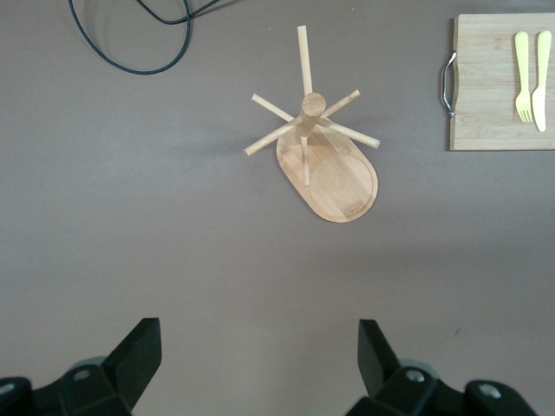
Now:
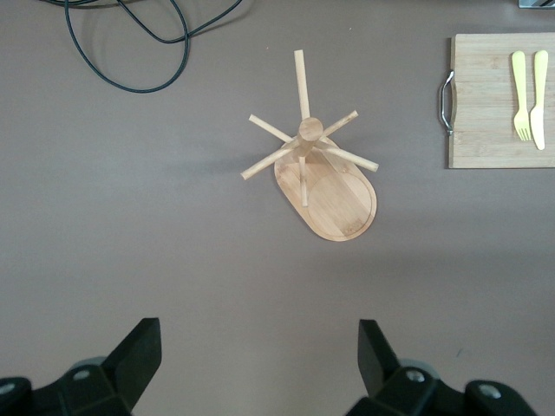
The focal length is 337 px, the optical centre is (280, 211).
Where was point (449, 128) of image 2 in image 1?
[451, 110]
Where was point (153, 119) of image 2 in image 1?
[156, 100]
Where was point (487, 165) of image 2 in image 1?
[488, 146]
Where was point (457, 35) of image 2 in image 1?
[460, 16]
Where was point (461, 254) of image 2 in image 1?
[461, 235]
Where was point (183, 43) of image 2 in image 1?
[185, 24]
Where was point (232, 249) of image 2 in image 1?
[235, 230]
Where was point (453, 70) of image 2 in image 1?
[455, 51]
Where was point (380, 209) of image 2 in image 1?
[381, 191]
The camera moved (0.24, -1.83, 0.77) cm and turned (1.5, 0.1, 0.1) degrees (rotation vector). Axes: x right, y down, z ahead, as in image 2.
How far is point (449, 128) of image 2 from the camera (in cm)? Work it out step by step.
Same point in image 1: (451, 110)
Lens distortion: small
With the camera's turn undone = (451, 110) rotated by (-1.5, -0.1, -0.1) degrees = (449, 119)
Disparity in y = 119 − 128 = -9 px, too small to triangulate
Estimated depth ≈ 61.3 cm
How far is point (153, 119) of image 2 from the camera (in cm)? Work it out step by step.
Same point in image 1: (156, 100)
Lens distortion: small
With the camera's turn undone = (156, 100) rotated by (-1.5, -0.1, -0.1) degrees = (156, 110)
Disparity in y = 110 − 119 = -9 px, too small to triangulate
Estimated depth ≈ 62.5 cm
